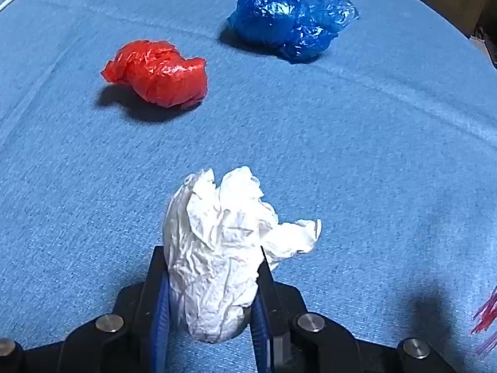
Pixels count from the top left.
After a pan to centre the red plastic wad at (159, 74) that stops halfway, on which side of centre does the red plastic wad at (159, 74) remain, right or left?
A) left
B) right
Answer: A
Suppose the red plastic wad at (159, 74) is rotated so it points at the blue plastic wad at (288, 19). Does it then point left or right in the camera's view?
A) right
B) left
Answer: A
